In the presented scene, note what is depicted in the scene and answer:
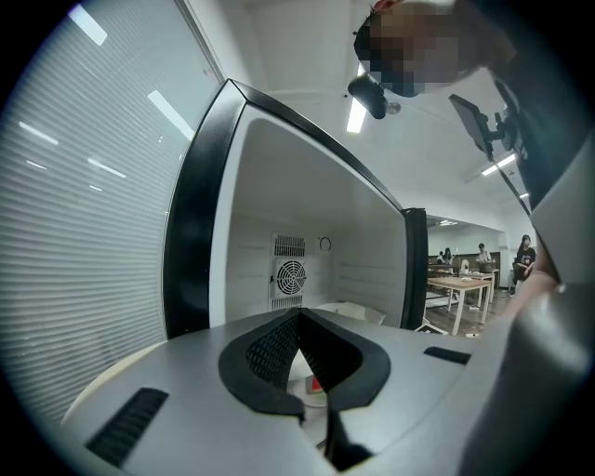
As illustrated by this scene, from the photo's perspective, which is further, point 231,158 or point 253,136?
point 253,136

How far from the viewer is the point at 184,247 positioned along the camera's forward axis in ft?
0.173

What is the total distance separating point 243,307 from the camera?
261 millimetres

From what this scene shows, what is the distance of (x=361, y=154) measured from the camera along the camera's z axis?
2.705m

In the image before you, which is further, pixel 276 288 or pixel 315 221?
pixel 315 221

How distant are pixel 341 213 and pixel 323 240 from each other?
0.500 feet

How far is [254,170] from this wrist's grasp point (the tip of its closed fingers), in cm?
13.9

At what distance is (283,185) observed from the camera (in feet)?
0.561

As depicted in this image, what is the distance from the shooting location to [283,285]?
313mm

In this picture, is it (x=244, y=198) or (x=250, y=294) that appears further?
(x=250, y=294)

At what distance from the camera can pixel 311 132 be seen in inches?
4.22

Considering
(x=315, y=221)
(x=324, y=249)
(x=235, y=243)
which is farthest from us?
(x=324, y=249)

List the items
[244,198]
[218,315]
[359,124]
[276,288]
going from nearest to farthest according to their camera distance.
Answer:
[218,315] < [244,198] < [276,288] < [359,124]

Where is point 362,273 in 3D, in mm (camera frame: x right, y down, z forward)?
(178, 91, 366)

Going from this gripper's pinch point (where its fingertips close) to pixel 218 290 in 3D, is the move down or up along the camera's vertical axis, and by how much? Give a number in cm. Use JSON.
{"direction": "up", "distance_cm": 2.9}

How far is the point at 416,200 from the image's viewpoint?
250.3cm

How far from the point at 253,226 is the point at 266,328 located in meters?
0.238

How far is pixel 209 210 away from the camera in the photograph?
0.199 ft

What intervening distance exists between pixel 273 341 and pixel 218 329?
34 millimetres

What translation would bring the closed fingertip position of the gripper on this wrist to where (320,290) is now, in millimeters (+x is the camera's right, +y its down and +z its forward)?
(58, 91, 285)

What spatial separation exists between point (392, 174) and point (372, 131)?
103.3cm

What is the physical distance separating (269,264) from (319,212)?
0.154 m

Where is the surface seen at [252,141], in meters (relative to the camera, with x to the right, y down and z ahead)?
(-0.036, -0.079, 0.095)

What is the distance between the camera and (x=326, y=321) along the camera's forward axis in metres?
0.086

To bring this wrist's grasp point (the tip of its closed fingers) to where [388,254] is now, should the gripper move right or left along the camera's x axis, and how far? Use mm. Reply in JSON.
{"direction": "right", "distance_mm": 217}

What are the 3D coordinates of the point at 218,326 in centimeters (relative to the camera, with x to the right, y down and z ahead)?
(-4.6, 5.0, 6.8)

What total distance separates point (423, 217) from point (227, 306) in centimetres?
47.8
